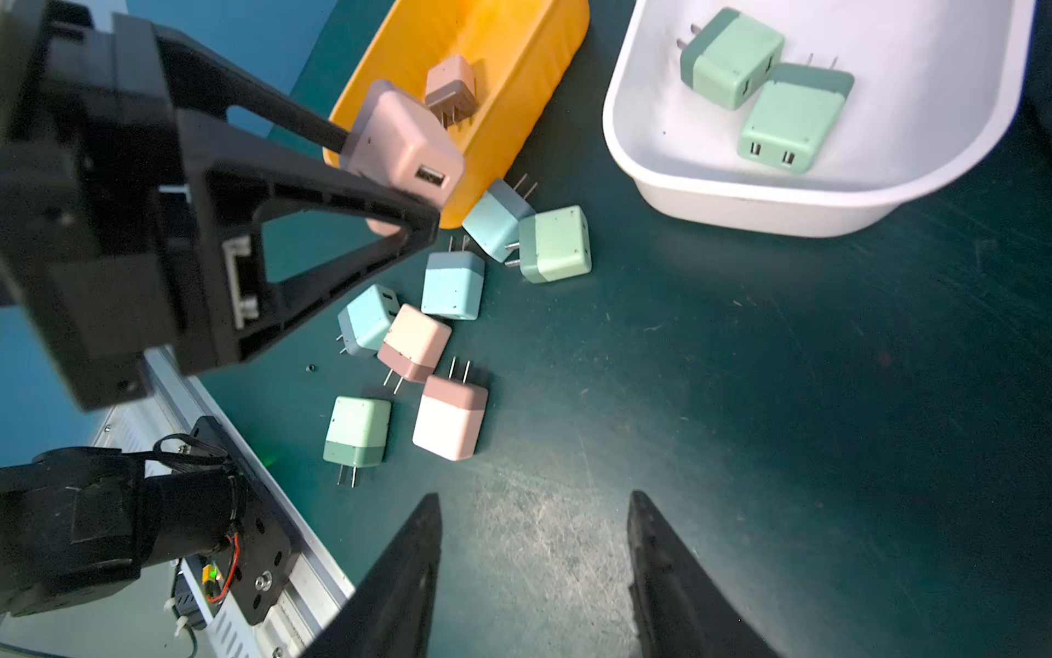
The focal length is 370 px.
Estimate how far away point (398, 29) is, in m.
0.327
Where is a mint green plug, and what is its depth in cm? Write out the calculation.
Pixel: (794, 115)
Edges: (759, 97), (828, 132)
Apparent size = √((828 - 759)² + (132 - 97)²) = 77 px
Physical size ≈ 4.1 cm
Depth = focal length · physical size / apparent size = 370 · 4.1 / 77 = 19.7 cm
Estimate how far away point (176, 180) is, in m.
0.094
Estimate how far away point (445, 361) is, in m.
0.293
